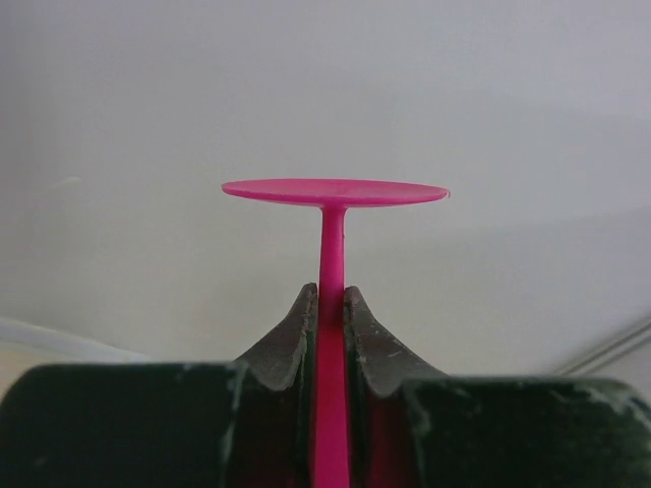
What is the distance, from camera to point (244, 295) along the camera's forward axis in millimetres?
551

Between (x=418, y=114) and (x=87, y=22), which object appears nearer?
(x=87, y=22)

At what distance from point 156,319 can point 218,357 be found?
12.5cm

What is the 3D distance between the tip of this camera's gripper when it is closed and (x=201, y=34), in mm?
288

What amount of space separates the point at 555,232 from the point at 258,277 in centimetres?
42.6

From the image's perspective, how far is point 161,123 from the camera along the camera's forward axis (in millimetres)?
375

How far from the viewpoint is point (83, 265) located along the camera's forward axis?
0.470m

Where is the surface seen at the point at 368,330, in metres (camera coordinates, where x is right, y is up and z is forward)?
(0.009, -0.022, 0.099)

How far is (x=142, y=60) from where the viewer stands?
0.337 meters

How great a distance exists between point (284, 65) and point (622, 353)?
2.787 feet

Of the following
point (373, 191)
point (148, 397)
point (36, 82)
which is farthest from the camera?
point (36, 82)

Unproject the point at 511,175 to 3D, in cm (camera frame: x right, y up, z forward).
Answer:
(22.1, 8.5, 48.5)

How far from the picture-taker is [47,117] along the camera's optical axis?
35.4cm

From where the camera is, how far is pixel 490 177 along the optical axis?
1.583 feet

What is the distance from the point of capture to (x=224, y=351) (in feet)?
2.044

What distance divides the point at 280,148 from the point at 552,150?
0.323m

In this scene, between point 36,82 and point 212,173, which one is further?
point 212,173

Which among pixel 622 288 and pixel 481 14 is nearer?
pixel 481 14

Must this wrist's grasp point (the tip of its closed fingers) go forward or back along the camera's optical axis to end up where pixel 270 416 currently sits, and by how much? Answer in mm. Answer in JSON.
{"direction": "back", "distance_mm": 100}

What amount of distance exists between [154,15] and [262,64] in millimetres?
93

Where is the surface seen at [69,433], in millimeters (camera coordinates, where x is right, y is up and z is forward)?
(-21, -15, 31)

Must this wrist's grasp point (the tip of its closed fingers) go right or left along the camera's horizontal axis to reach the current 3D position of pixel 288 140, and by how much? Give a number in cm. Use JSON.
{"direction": "left", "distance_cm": 4.4}

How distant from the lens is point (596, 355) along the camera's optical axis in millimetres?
822

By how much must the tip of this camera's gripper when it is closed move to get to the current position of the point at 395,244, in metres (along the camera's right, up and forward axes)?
(0.085, 0.019, 0.383)

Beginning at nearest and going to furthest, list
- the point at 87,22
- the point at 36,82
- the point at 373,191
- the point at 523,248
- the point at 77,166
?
the point at 373,191
the point at 87,22
the point at 36,82
the point at 77,166
the point at 523,248

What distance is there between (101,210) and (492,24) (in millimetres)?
436

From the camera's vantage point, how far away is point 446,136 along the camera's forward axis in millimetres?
435
